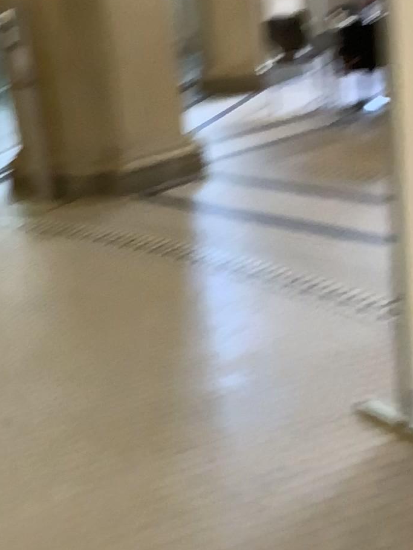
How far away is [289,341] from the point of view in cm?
388

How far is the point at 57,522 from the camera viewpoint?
2762 millimetres

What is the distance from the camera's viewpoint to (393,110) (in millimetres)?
2793

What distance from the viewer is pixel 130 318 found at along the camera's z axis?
4328 mm

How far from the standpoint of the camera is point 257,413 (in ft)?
10.8

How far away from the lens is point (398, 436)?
10.0ft

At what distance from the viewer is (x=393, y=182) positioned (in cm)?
288

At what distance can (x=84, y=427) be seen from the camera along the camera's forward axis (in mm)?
3339
